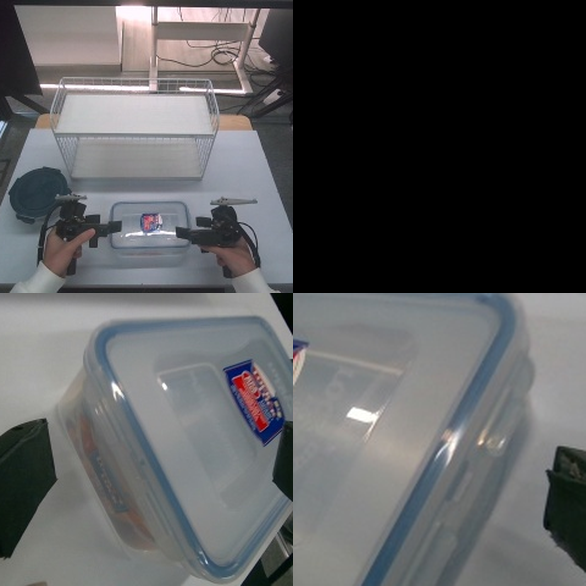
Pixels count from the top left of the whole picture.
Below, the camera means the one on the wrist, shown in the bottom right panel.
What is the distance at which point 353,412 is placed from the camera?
11.5 centimetres

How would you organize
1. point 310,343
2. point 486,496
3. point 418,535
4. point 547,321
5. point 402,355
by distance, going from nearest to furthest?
point 418,535 < point 402,355 < point 310,343 < point 486,496 < point 547,321

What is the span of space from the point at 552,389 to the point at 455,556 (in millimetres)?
84

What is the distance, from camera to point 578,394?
172 millimetres

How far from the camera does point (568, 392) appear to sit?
0.571ft

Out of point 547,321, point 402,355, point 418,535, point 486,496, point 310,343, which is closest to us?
point 418,535

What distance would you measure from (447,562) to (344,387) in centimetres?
8.4

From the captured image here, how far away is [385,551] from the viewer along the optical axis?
94 mm

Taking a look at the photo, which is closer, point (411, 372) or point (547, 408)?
point (411, 372)

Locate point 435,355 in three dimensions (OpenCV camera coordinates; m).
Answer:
(-0.002, -0.025, 0.113)

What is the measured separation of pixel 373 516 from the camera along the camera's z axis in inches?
3.90

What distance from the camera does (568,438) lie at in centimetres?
16.6

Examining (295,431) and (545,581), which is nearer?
(295,431)

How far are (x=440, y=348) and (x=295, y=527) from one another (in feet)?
0.229

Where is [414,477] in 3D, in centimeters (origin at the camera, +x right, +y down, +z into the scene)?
(-0.7, 1.0, 9.9)

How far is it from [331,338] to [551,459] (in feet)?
0.329

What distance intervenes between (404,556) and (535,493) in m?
0.079

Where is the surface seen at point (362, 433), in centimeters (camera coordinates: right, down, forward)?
(-2.3, -0.2, 11.1)

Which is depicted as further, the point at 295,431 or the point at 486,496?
the point at 486,496

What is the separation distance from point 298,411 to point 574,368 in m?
0.121

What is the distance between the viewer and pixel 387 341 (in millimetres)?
122

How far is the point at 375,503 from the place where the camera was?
0.329ft

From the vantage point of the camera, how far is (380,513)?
0.324 feet
